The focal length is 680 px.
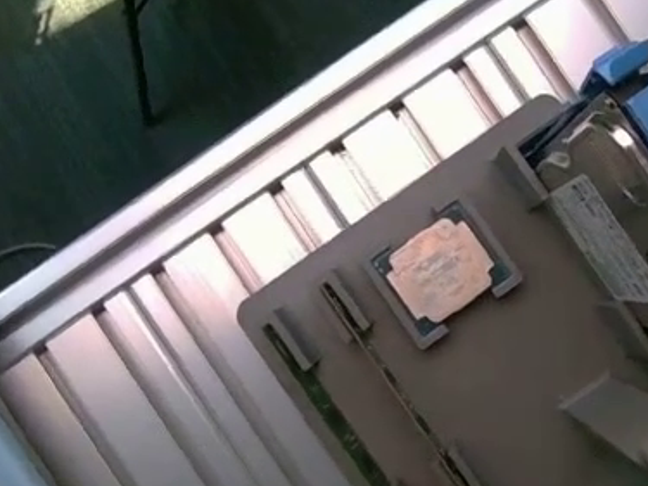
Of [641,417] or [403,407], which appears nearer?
[641,417]

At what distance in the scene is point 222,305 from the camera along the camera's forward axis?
1.239 feet

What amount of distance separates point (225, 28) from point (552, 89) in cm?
95.8

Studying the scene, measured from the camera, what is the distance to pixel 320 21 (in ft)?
3.963

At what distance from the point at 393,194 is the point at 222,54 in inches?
36.70

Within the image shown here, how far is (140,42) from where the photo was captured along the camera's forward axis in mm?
1247

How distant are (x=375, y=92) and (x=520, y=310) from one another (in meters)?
0.141

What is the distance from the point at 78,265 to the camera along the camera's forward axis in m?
0.388

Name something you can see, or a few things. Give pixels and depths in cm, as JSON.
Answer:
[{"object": "grey holder", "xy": [560, 386], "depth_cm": 34.5}, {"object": "look-alike stick", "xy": [346, 419], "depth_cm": 35.7}, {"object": "ram", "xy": [394, 386], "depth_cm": 34.2}]

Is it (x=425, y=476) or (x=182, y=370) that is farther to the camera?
(x=182, y=370)

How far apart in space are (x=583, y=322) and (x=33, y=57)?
1.185 m

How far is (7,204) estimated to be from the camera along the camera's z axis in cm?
125.5

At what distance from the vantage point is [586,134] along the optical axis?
235mm

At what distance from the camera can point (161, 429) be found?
1.235 feet

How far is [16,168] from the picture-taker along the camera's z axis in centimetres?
125.8

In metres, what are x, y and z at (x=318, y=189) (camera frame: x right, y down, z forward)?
(-0.002, -0.029, 0.377)

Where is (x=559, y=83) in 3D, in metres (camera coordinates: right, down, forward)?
(0.127, -0.086, 0.364)

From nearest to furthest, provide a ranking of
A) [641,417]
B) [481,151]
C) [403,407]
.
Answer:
[641,417] → [403,407] → [481,151]
